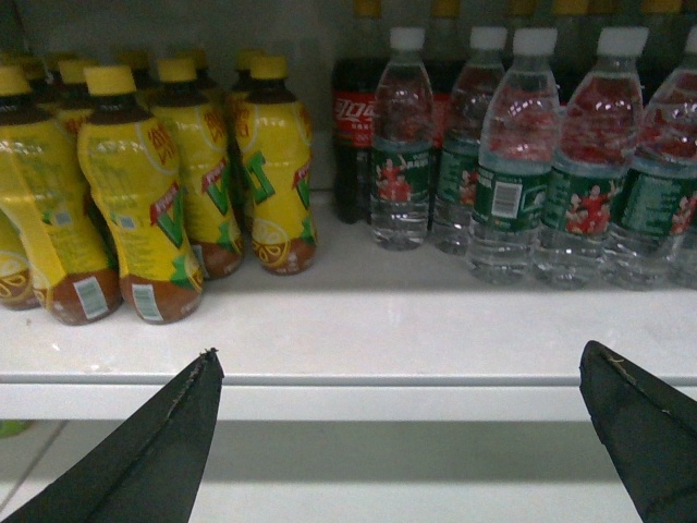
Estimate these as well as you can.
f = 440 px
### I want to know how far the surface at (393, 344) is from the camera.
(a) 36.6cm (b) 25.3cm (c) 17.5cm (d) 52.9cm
a

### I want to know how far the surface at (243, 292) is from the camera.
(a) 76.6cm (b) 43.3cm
b

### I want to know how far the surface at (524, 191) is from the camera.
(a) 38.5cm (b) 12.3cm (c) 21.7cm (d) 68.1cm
a

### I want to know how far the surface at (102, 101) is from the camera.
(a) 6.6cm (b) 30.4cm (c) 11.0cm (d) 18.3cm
b

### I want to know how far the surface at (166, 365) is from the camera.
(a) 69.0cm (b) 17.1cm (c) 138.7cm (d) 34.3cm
d

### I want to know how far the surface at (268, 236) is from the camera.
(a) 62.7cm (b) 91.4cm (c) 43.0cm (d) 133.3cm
c

